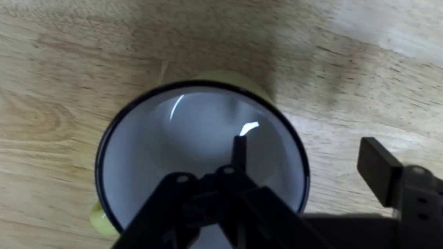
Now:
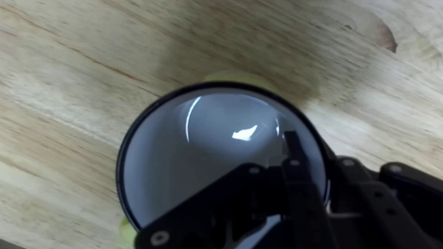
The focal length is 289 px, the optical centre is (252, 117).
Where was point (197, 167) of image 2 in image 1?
out of view
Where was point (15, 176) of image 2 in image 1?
out of view
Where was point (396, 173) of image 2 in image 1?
on the gripper
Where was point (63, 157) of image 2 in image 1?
out of view
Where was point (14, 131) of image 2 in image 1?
out of view
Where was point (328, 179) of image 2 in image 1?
on the gripper
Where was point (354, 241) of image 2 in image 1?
on the gripper
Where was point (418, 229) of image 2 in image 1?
on the gripper
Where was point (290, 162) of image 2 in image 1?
on the gripper
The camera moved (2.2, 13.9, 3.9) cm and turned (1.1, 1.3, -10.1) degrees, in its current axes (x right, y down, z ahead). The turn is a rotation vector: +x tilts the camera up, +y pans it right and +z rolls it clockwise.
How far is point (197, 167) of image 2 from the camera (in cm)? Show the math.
Same point in image 1: out of view, so can't triangulate
Depth by eye ≈ 20.0 cm
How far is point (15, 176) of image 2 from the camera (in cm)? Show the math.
Same point in image 1: out of view, so can't triangulate
Depth by eye ≈ 22.6 cm
